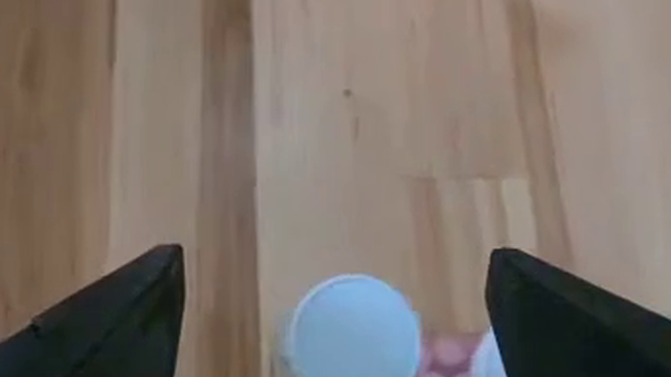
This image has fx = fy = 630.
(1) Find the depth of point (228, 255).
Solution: 7.2 in
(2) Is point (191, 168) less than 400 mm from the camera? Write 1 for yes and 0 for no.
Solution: 1
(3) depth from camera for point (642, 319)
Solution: 3.2 in
